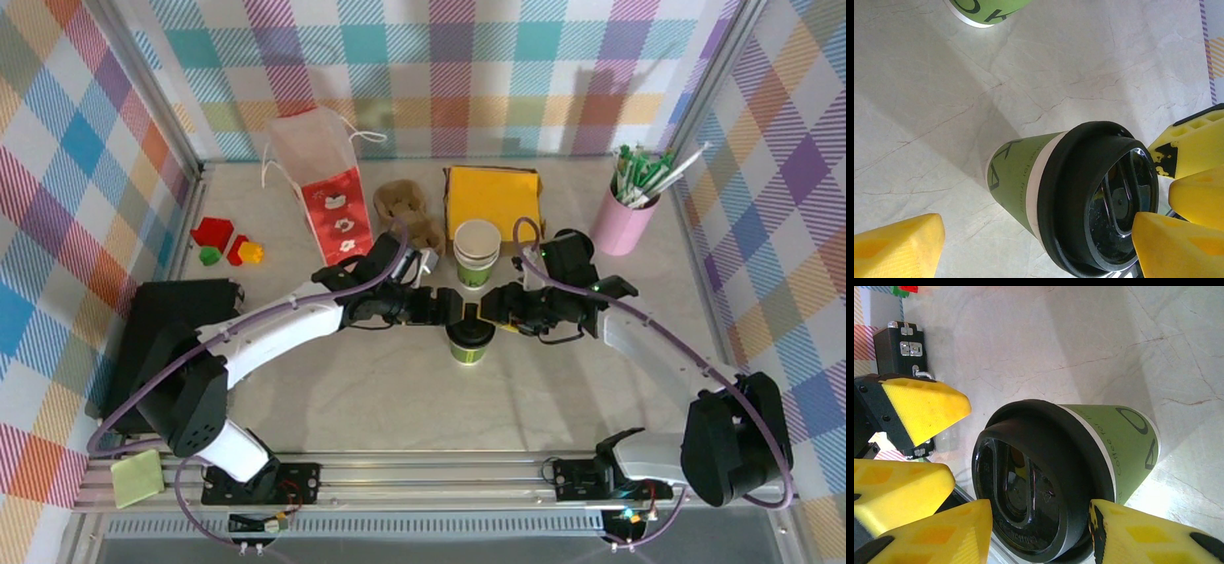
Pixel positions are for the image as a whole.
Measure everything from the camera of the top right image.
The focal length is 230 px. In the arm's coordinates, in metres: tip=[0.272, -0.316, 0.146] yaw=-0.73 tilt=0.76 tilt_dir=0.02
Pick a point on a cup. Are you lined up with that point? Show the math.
Cup: at (1019, 174)
Going straight down, the gripper lands at: (954, 184)
Offset right in the image: about 0.018 m
Offset up in the image: about 0.016 m
Image right, in the arm's axes = (cos(yaw), sin(yaw)) = (cos(-0.73), sin(-0.73)) = (0.745, -0.667)
Image up, in the arm's axes = (-sin(yaw), cos(yaw)) = (0.667, 0.745)
Move = offset right * image right + offset up * image up = 0.018 * (0.745, -0.667) + 0.016 * (0.667, 0.745) = (0.024, 0.000) m
Goal = tip + move = (0.272, -0.316) + (0.024, 0.000) = (0.296, -0.316) m
Distance to move = sqrt(0.024^2 + 0.000^2) = 0.024 m
Lined up (within 0.02 m)? 0.024 >= 0.02, so no
